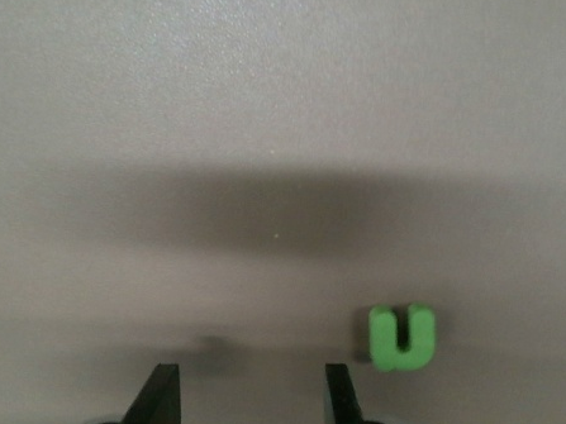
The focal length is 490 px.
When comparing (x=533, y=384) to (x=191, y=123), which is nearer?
(x=191, y=123)

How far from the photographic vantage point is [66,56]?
0.557 feet

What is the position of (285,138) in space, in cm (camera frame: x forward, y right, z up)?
(17.7, 0.1, 2.7)

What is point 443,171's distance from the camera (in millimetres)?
180

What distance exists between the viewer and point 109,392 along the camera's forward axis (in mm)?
196

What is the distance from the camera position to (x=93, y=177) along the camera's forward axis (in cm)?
17.8

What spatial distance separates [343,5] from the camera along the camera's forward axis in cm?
16.8

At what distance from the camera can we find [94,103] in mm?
173

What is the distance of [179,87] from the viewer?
17.3cm

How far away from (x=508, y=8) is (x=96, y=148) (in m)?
0.15

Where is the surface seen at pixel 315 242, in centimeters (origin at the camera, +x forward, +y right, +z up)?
(18.5, 1.2, -1.1)

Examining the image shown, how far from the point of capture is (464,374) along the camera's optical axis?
197 millimetres

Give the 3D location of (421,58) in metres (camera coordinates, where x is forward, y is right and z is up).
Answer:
(0.172, 0.049, 0.054)

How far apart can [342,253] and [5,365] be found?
140mm

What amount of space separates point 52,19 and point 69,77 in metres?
0.02

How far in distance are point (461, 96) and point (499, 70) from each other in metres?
0.02

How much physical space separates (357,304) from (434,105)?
0.08m

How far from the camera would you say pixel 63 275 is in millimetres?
186

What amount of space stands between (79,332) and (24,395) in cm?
3.6

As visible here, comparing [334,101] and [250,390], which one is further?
[250,390]
